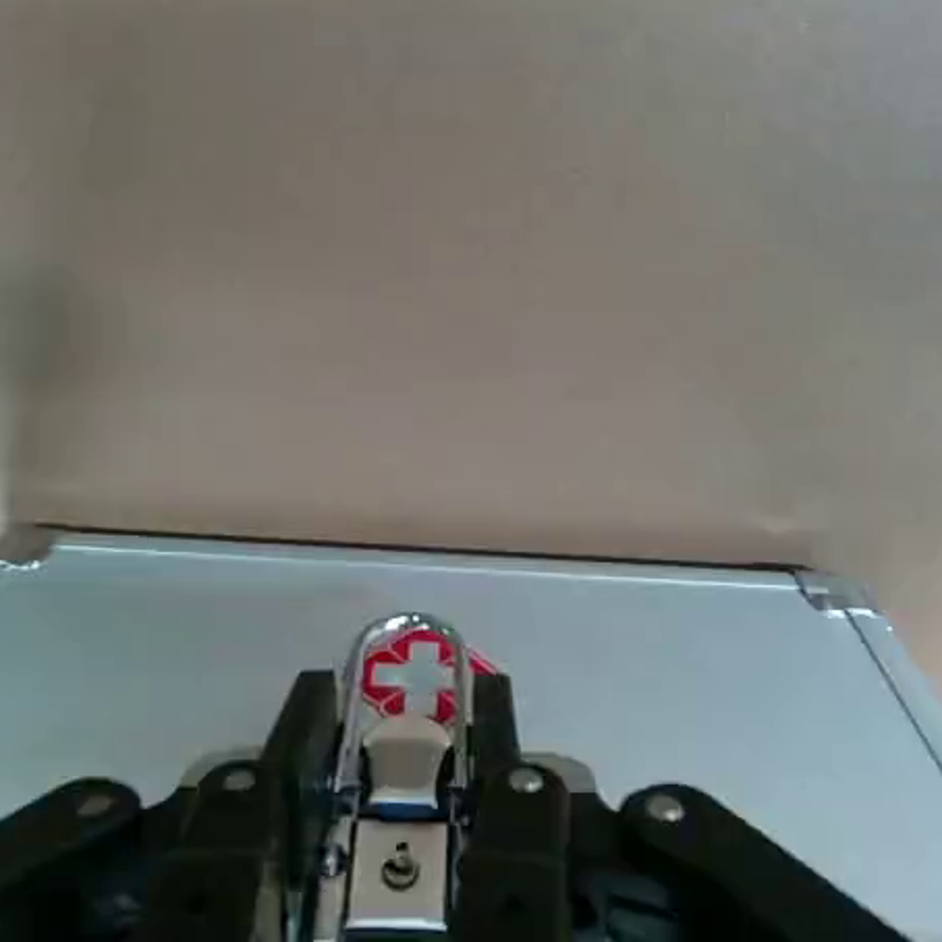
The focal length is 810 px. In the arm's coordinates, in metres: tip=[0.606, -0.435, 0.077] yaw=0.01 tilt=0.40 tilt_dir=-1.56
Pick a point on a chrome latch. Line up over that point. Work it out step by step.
Chrome latch: at (409, 662)
Spot straight below the gripper: (407, 716)
Error right in the image: about -0.002 m
Error up in the image: about -0.010 m (as if seen from straight overhead; perspective puts the point's pixel above the landing spot)
Image right, in the arm's axes = (cos(yaw), sin(yaw)) = (cos(0.01), sin(0.01)) = (1.000, 0.010)
Image up, in the arm's axes = (-sin(yaw), cos(yaw)) = (-0.010, 1.000)
Move = error right * image right + error up * image up = -0.002 * (1.000, 0.010) + (-0.010) * (-0.010, 1.000) = (-0.002, -0.010) m
Goal = tip + move = (0.606, -0.435) + (-0.002, -0.010) = (0.604, -0.445) m
Distance to move = sqrt((-0.002)^2 + (-0.010)^2) = 0.010 m
Already lined up (within 0.02 m)? 0.010 < 0.02, so yes
